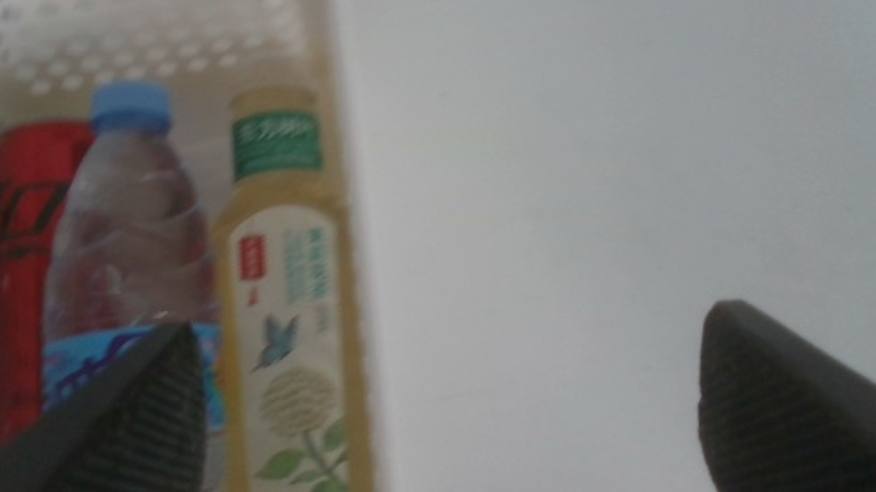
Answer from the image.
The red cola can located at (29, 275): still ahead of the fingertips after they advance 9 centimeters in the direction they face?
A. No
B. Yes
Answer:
B
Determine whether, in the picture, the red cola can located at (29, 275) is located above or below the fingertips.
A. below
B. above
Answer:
B
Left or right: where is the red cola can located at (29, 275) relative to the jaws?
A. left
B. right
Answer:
A
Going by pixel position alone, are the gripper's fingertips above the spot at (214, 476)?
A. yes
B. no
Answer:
A
